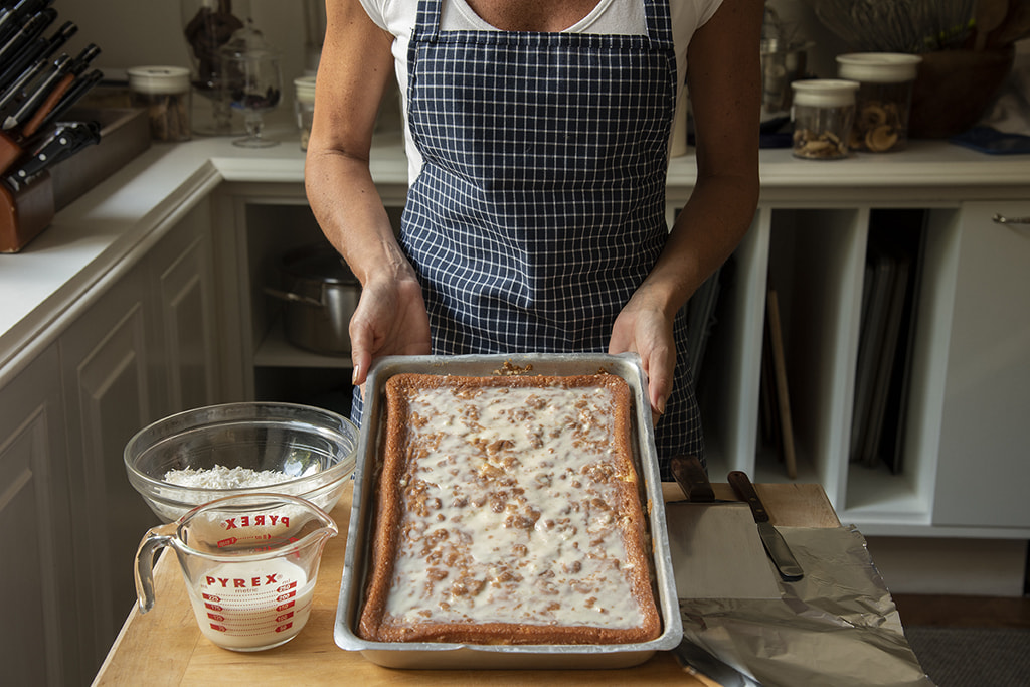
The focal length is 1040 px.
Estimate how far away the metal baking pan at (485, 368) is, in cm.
72.1
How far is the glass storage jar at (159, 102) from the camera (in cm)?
215.8
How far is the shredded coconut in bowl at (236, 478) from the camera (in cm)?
94.4
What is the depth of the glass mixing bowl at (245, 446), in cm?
100.6
